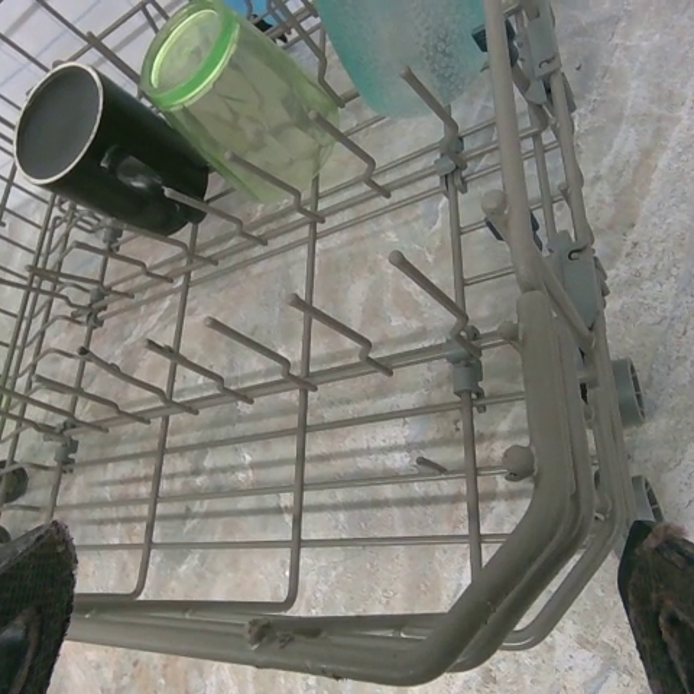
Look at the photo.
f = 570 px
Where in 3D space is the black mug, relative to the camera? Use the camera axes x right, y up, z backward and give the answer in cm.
(-14.1, 12.1, -33.6)
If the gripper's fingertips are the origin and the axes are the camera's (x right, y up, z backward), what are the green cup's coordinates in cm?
(-4.9, 17.1, -20.8)
